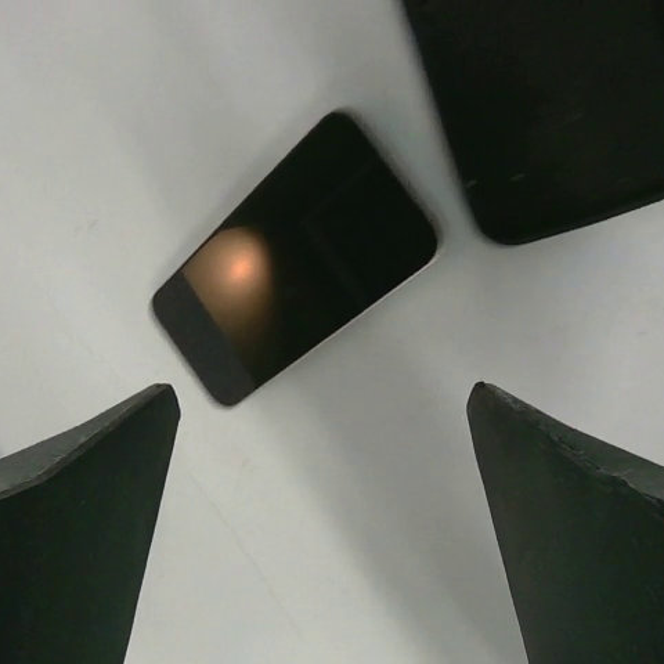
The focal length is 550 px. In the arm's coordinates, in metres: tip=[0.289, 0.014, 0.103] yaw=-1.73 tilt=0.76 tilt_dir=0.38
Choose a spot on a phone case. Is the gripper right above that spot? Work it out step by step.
Phone case: at (563, 109)
Where the gripper would land: (412, 320)
Offset right in the picture ≈ 0.051 m
Offset up in the picture ≈ 0.079 m
Picture right, in the arm's axes = (cos(yaw), sin(yaw)) = (cos(-1.73), sin(-1.73)) = (-0.159, -0.987)
Picture up, in the arm's axes = (-sin(yaw), cos(yaw)) = (0.987, -0.159)
Move = offset right × picture right + offset up × picture up = 0.051 × (-0.159, -0.987) + 0.079 × (0.987, -0.159) = (0.070, -0.063) m
Goal = tip + move = (0.289, 0.014) + (0.070, -0.063) = (0.359, -0.049) m
Distance to move = √(0.070² + (-0.063)²) = 0.094 m
Lined up (within 0.02 m)? 0.094 ≥ 0.02, so no
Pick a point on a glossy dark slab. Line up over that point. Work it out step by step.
Glossy dark slab: at (298, 255)
Where the gripper would land: (412, 320)
Offset right in the picture ≈ -0.050 m
Offset up in the picture ≈ 0.025 m
Picture right, in the arm's axes = (cos(yaw), sin(yaw)) = (cos(-1.73), sin(-1.73)) = (-0.159, -0.987)
Picture up, in the arm's axes = (-sin(yaw), cos(yaw)) = (0.987, -0.159)
Move = offset right × picture right + offset up × picture up = -0.050 × (-0.159, -0.987) + 0.025 × (0.987, -0.159) = (0.033, 0.045) m
Goal = tip + move = (0.289, 0.014) + (0.033, 0.045) = (0.322, 0.059) m
Distance to move = √(0.033² + 0.045²) = 0.056 m
Lined up already (within 0.02 m)? 0.056 ≥ 0.02, so no
